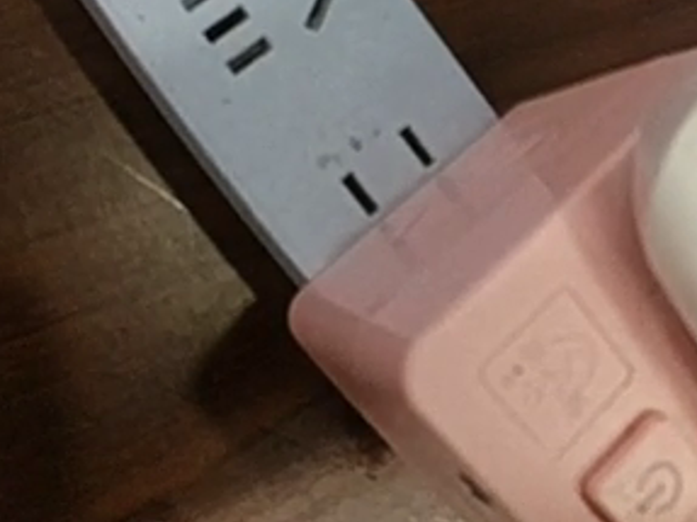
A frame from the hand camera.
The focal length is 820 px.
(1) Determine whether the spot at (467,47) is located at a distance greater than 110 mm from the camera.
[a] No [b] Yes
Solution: b
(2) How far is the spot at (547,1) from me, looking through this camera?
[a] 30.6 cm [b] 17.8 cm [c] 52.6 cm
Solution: b
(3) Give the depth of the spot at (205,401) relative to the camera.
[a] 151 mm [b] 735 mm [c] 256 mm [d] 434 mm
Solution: a
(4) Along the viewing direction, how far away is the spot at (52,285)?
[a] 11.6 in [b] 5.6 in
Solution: b
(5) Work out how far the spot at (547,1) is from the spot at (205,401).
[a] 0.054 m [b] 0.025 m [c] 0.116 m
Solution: c
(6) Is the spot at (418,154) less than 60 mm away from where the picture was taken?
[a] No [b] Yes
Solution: a
